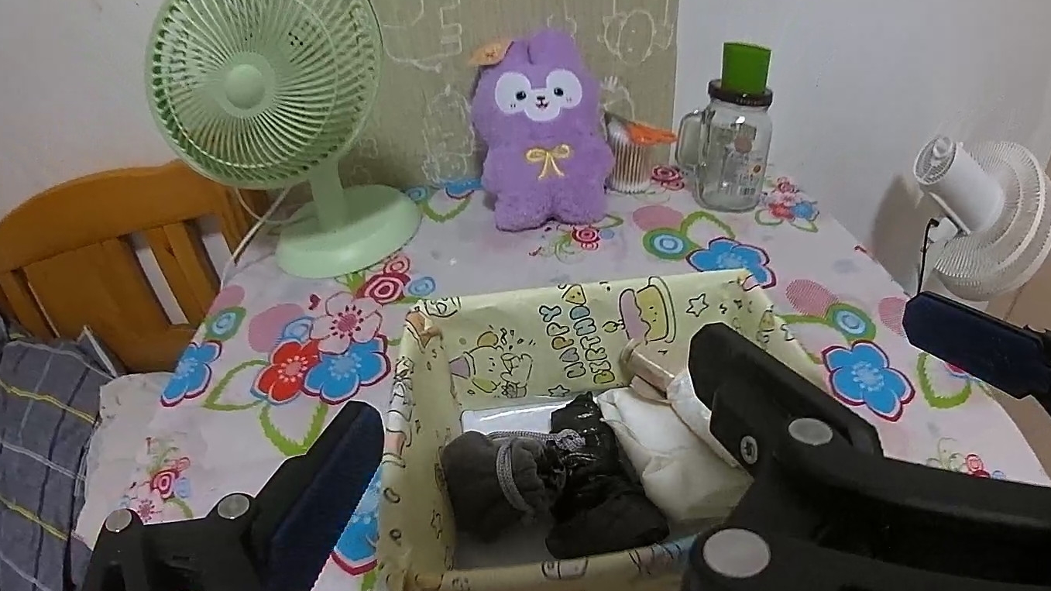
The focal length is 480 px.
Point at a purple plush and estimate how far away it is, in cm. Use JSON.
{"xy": [536, 104], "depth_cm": 46.1}
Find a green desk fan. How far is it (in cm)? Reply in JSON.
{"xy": [265, 52], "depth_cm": 26.3}
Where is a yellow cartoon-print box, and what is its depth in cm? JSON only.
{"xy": [476, 352], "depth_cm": 26.2}
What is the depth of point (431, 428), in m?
0.218
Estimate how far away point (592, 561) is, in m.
0.136
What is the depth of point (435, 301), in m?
0.243
